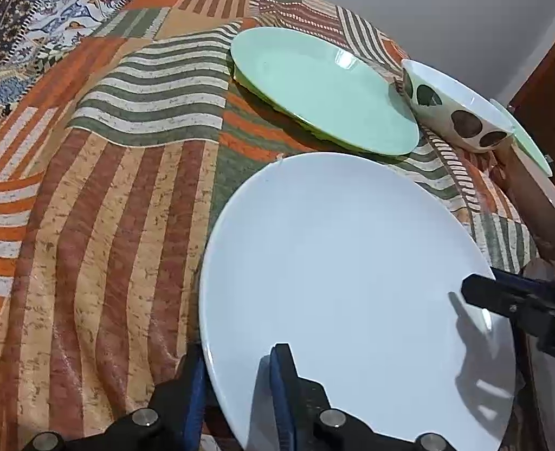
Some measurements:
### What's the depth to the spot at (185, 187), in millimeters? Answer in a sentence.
Measured from the camera, the spot at (185, 187) is 157 mm away.

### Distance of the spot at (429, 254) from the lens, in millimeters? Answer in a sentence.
The camera sees the spot at (429, 254) at a depth of 182 mm.

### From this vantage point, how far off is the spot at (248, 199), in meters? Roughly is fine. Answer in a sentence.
The distance from the camera to the spot at (248, 199) is 0.14 m.

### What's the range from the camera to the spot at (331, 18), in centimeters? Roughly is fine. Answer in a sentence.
The spot at (331, 18) sits 60 cm from the camera.

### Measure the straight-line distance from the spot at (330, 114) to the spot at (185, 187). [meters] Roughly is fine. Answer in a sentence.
The distance of the spot at (330, 114) from the spot at (185, 187) is about 0.15 m.

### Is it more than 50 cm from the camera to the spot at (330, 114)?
no

